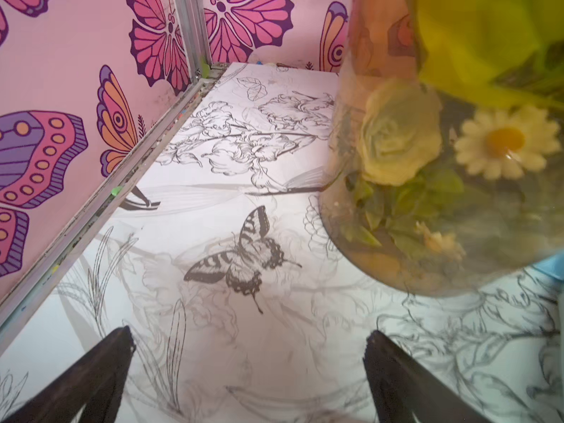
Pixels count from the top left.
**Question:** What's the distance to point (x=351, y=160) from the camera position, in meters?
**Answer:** 0.141 meters.

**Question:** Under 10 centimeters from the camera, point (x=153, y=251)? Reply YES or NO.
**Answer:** NO

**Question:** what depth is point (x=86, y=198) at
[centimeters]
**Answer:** About 26.7 centimeters from the camera.

